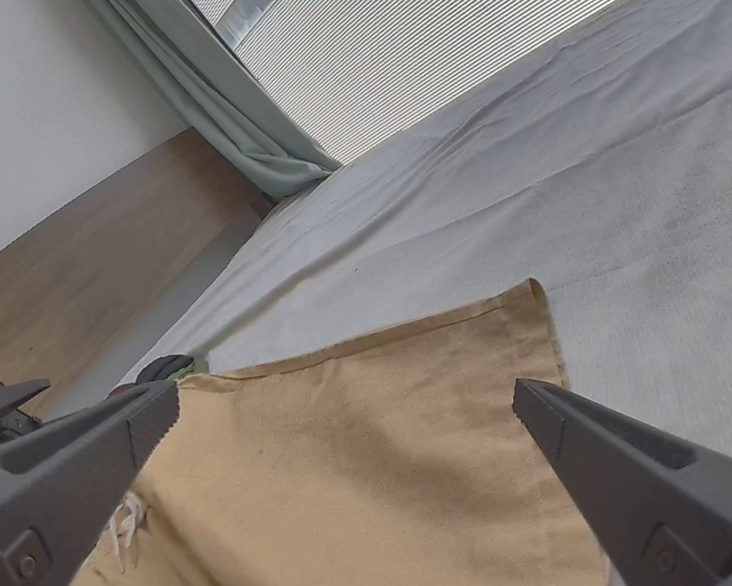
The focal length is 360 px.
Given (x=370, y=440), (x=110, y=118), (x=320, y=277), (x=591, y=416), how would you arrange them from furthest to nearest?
1. (x=110, y=118)
2. (x=320, y=277)
3. (x=370, y=440)
4. (x=591, y=416)

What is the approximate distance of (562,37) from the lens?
66.2 cm

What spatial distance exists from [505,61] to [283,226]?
828 mm

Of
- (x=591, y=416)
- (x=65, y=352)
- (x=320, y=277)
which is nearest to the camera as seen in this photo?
(x=591, y=416)

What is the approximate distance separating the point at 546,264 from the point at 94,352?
1066 millimetres

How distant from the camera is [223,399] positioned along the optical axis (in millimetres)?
419

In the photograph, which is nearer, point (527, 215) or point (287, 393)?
point (527, 215)

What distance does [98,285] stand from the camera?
2.931 ft

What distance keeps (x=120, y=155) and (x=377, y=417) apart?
128.8 centimetres

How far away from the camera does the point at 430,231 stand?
1.422ft

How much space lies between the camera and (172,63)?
1009 mm

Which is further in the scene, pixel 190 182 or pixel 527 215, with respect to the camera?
pixel 190 182

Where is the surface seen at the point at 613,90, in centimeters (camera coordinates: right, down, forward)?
(31.7, -23.2, 35.6)

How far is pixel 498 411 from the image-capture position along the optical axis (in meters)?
0.205

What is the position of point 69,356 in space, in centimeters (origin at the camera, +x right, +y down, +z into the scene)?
(-76.7, 20.9, 80.3)

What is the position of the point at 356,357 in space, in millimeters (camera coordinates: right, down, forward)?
(-9, 59, 339)

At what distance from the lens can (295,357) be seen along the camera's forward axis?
1.338 feet

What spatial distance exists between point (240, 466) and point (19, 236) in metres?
0.991

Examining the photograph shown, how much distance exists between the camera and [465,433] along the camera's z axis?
0.676 feet

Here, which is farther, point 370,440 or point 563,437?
point 370,440

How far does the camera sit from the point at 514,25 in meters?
0.810

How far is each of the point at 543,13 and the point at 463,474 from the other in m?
1.123

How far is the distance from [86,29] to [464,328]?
1.744m
